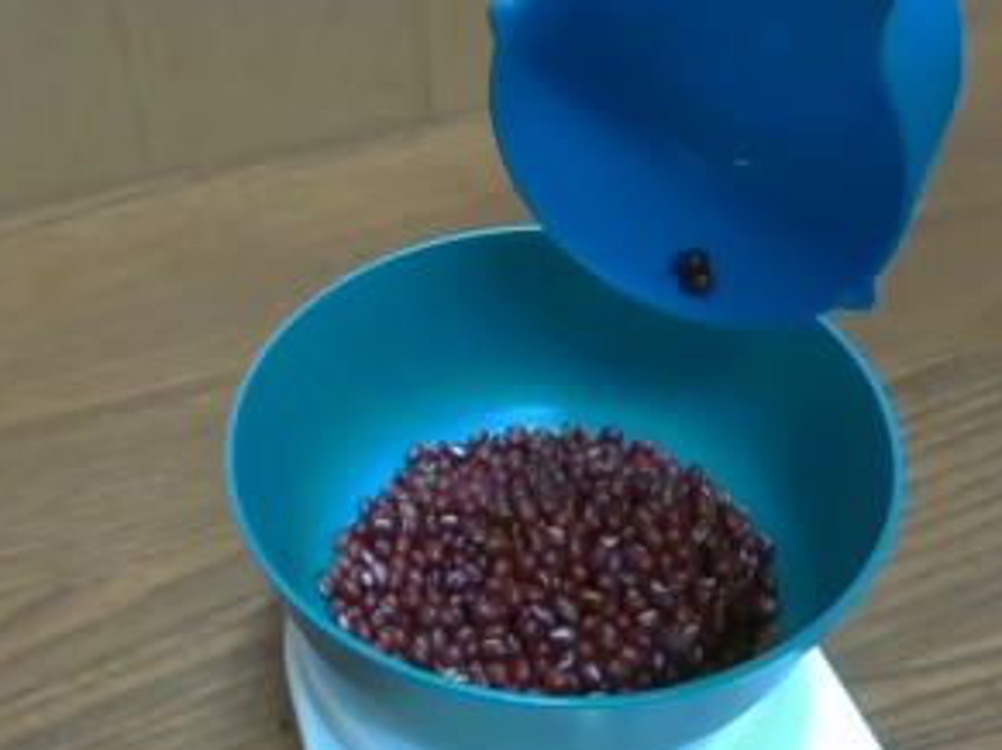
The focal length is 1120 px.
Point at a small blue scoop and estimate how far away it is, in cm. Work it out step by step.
Location: (728, 46)
Edges: (490, 96), (948, 116)
Apparent size = √((948 - 490)² + (116 - 96)²) = 458 px
Actual size ≈ 8.8 cm
Distance = focal length × actual size / apparent size = 1120 × 8.8 / 458 = 21.5 cm
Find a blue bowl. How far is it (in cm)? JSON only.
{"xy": [466, 338], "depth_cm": 35.4}
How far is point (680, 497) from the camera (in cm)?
33.0
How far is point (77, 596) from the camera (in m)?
0.39
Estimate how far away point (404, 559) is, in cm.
32.5
